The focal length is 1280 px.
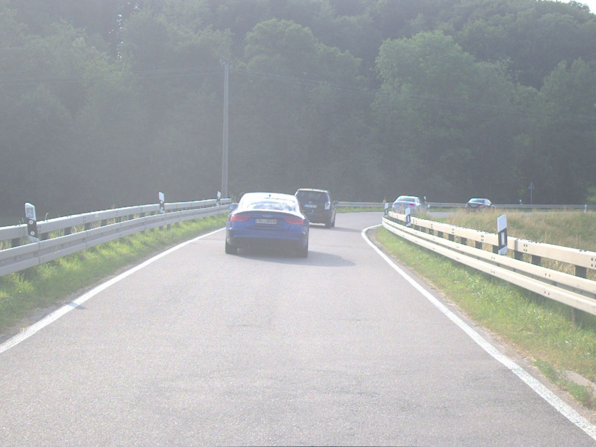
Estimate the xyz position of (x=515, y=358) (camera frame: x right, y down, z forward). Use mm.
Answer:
(1967, 1209, 11507)

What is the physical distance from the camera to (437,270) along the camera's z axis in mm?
23107

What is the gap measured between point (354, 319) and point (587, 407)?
570cm

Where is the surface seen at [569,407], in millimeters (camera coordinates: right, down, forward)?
(1890, 1274, 8881)

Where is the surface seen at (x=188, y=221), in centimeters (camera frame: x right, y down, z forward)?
(-319, -7, 3728)

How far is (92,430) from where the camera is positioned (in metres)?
7.73

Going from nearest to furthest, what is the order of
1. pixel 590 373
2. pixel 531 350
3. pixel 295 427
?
pixel 295 427
pixel 590 373
pixel 531 350

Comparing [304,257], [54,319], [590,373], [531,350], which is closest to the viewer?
[590,373]

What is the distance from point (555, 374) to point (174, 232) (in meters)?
21.2

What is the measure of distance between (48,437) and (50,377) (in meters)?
2.30

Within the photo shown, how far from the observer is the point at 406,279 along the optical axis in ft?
67.9

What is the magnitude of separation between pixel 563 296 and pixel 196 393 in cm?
739

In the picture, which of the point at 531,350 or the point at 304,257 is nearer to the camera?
the point at 531,350

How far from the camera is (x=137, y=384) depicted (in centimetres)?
935

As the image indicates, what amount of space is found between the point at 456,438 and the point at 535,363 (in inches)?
147

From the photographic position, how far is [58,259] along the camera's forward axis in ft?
60.7

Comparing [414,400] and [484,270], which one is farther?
[484,270]

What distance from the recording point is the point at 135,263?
2139 centimetres

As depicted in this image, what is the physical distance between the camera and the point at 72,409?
8316 millimetres

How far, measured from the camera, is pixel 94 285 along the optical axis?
57.3 ft

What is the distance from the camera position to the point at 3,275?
1601 centimetres

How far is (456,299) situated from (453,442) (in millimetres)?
9916

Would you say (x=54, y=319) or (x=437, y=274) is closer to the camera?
(x=54, y=319)
